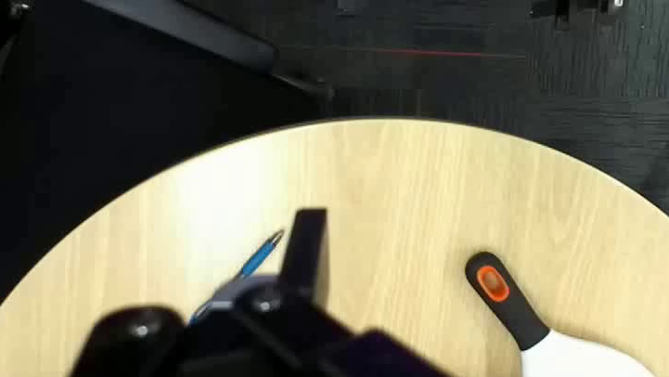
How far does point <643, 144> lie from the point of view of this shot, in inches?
57.9 in
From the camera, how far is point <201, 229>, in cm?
65.2 cm
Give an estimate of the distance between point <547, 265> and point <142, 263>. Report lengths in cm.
39.4 cm
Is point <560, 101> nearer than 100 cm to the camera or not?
no
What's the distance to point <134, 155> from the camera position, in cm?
86.6 cm
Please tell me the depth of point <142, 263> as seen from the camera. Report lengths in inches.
25.8 in
